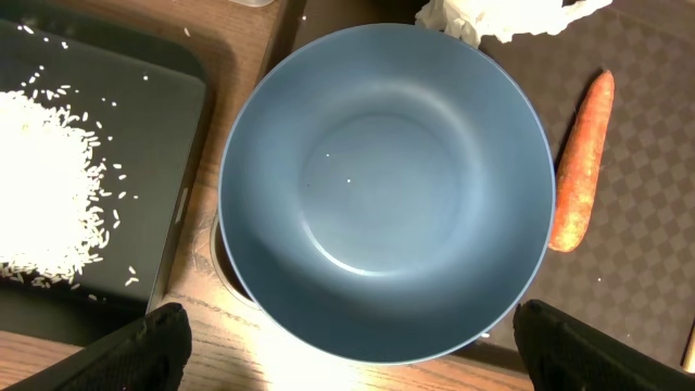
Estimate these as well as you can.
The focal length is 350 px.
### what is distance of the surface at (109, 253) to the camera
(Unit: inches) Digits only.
9.3

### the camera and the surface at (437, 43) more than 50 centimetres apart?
No

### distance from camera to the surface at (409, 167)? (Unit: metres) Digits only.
0.253

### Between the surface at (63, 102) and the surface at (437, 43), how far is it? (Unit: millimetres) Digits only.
244

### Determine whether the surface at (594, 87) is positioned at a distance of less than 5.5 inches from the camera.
No

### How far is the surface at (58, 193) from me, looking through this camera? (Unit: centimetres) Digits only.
23.2

